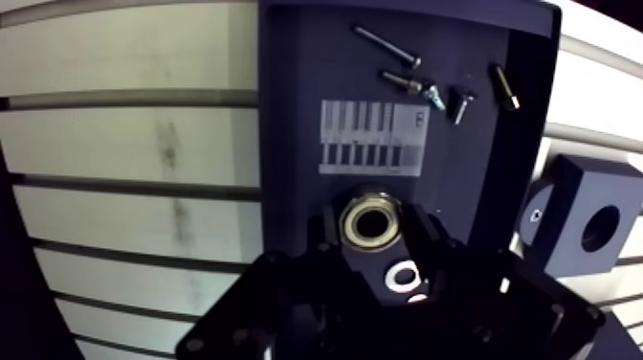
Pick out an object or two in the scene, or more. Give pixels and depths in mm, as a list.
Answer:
- tray (286, 115): 159 mm
- bearing (371, 220): 178 mm
- counter (124, 144): 174 mm
- housing (584, 225): 171 mm
- screws (388, 45): 144 mm

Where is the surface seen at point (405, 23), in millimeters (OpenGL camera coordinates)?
(42, 69, -143)

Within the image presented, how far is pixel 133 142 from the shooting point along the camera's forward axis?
173 millimetres

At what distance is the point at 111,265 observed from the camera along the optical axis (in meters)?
0.211

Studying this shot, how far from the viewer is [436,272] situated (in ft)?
0.432

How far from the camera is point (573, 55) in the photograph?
0.152 m

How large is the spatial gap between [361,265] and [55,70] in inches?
7.89

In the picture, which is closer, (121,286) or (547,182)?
(547,182)

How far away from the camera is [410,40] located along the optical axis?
147mm

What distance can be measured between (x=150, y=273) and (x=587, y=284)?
1.089 ft

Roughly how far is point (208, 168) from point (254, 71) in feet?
0.178

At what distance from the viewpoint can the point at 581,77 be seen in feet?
0.513

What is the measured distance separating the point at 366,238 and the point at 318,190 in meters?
0.034

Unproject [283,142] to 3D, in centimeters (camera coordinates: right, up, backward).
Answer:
(-1.1, 1.8, -16.2)

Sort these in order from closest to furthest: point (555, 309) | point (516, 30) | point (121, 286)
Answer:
point (555, 309)
point (516, 30)
point (121, 286)

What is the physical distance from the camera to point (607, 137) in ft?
0.580

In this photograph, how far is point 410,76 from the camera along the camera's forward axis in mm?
152

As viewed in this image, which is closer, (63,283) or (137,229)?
(137,229)
